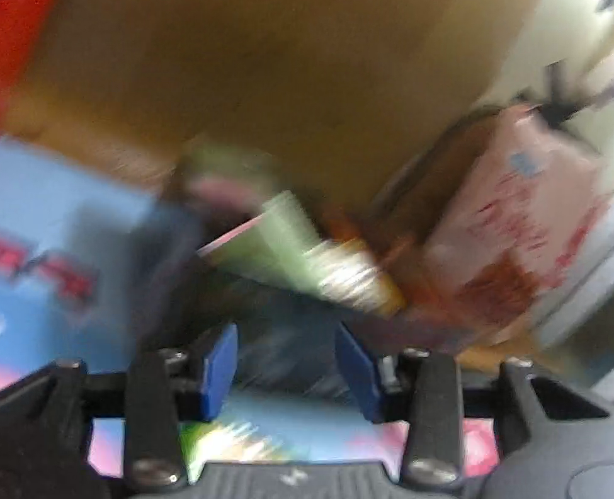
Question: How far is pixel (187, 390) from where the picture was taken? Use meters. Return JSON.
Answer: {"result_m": 0.098}

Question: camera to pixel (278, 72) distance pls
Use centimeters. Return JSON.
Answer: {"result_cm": 34.7}

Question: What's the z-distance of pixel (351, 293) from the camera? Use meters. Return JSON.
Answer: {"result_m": 0.242}

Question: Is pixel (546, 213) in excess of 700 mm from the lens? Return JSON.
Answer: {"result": false}

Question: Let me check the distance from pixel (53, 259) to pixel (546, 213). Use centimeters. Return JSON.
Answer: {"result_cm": 44.5}

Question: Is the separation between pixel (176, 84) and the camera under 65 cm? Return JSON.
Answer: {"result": true}

